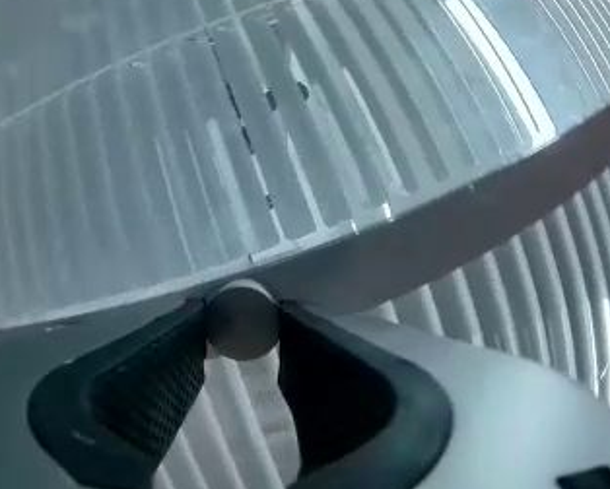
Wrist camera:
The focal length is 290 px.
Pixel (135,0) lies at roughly 13.2 cm from the camera.
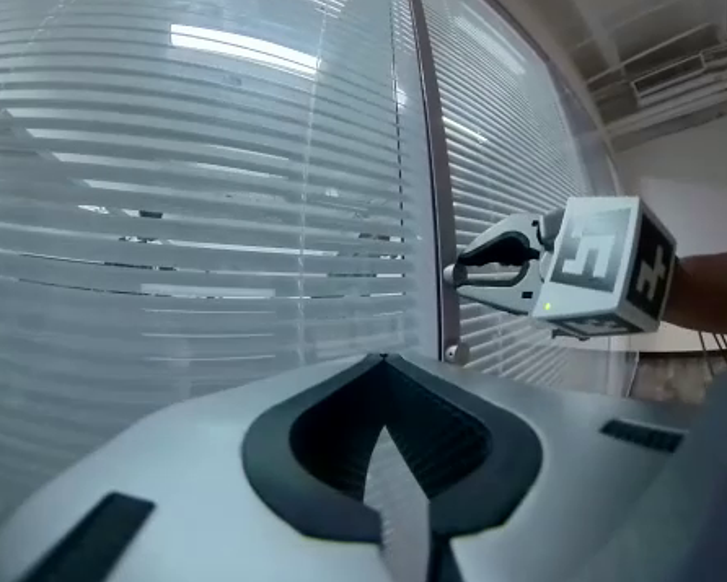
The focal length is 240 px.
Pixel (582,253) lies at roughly 11.8 cm from the camera.
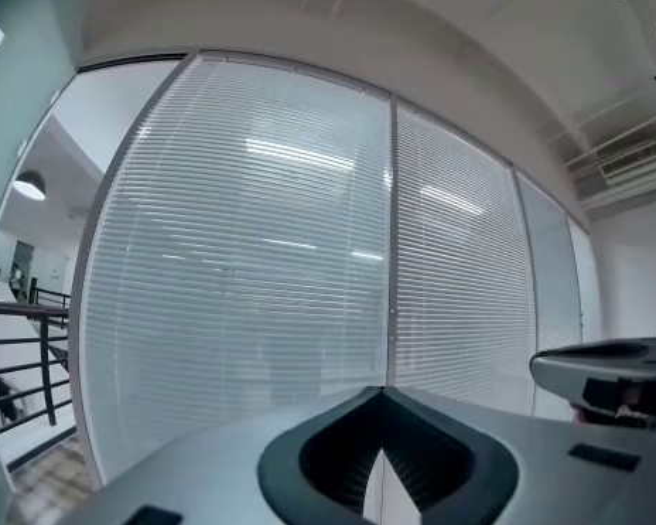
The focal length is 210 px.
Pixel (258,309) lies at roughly 62.2 cm from the camera.
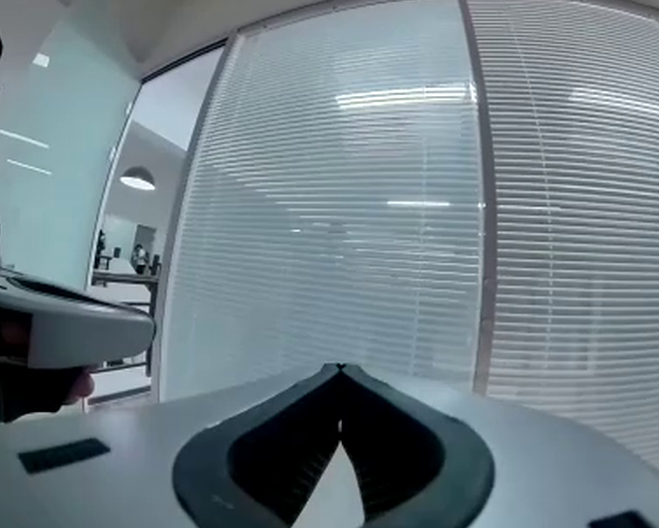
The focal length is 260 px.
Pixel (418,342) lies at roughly 61.2 cm from the camera.
